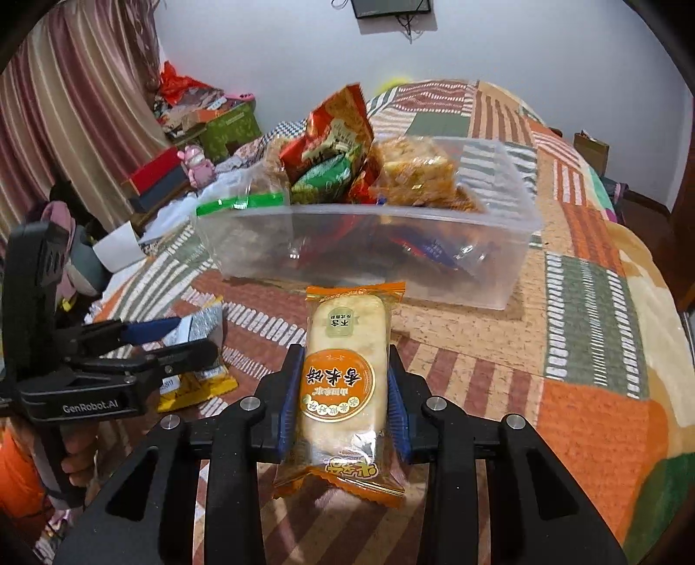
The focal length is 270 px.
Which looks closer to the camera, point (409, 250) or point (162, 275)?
point (409, 250)

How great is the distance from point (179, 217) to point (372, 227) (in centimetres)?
80.5

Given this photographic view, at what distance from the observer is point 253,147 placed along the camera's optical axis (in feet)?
3.376

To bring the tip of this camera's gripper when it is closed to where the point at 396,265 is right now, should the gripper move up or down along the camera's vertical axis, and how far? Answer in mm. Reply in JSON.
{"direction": "up", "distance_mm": 51}

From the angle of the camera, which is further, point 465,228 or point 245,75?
point 245,75

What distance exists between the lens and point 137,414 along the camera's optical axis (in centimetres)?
9.1

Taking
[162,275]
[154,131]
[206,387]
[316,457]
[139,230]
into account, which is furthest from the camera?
[154,131]

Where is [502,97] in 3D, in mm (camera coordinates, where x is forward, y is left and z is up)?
(455, -414, 485)

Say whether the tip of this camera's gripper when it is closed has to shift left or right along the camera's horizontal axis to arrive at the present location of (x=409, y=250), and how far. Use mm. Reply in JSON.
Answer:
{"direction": "right", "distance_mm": 39}

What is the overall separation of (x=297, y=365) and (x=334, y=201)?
11.2 cm

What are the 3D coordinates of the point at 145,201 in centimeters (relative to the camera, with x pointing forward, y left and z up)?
(87.2, 82.0, 36.5)

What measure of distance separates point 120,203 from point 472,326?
6.016 ft

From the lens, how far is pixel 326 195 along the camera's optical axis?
0.165m

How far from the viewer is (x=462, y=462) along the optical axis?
0.170 feet

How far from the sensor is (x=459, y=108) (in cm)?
40.8

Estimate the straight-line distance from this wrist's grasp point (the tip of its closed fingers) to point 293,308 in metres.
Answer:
0.077

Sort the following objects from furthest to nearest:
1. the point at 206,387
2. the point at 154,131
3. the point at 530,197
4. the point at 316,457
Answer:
the point at 154,131 → the point at 206,387 → the point at 530,197 → the point at 316,457

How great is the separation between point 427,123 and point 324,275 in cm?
40.1

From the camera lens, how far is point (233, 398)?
14.7 cm

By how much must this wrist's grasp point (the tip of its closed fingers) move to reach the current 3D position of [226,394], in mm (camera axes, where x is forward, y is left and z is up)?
(21, 73, -31)

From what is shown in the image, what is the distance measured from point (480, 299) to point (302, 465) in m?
0.142

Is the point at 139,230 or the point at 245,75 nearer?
the point at 139,230

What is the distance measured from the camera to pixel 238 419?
0.069 meters

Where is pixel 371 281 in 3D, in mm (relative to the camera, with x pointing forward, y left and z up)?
(183, -21, 5)

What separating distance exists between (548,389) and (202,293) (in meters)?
0.295

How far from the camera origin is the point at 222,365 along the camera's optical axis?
6.27 inches

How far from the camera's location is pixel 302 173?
0.168 meters
